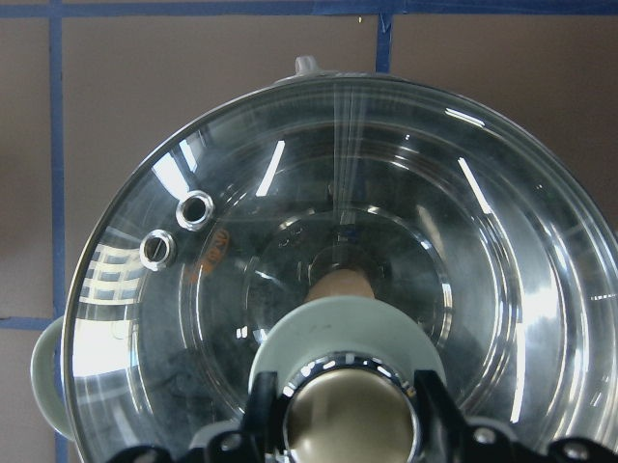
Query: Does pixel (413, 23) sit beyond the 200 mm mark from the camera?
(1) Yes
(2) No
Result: 1
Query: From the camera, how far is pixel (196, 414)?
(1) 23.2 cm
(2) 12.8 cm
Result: 1
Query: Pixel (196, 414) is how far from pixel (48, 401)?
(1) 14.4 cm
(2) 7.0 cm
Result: 2
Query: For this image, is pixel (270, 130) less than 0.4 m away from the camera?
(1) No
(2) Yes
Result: 2
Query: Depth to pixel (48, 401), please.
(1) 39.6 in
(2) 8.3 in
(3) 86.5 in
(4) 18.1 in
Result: 2
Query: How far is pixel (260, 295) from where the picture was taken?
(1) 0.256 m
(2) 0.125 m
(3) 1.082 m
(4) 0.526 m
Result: 1
